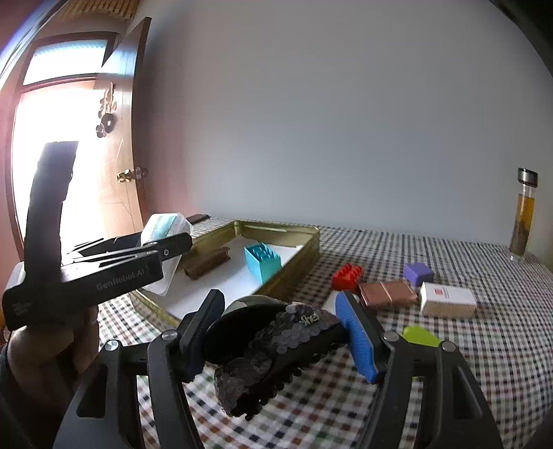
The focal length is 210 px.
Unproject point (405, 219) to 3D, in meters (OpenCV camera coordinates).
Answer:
(0.312, -0.042, 0.449)

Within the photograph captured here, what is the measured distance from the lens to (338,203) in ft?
1.723

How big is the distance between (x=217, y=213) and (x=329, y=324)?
70.5cm

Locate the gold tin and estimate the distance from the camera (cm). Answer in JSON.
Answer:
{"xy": [304, 247], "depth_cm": 30.2}

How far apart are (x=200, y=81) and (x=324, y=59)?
46.7 centimetres

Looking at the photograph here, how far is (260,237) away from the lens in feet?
1.472

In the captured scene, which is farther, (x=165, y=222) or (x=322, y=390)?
(x=165, y=222)

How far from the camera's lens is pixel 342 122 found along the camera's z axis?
449 mm

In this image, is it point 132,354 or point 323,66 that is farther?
point 323,66

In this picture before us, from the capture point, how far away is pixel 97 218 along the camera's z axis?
1.159 metres

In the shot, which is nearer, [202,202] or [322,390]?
[322,390]

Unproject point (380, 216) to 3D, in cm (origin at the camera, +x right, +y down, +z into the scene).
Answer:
(25.4, -5.2, 48.0)

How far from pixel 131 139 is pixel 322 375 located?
1034 millimetres

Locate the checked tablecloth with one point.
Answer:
(484,345)

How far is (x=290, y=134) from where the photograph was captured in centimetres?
52.3

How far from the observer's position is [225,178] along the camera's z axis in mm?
673

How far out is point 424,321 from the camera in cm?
19.0

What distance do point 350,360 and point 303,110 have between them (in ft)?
1.800

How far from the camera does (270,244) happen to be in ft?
1.441
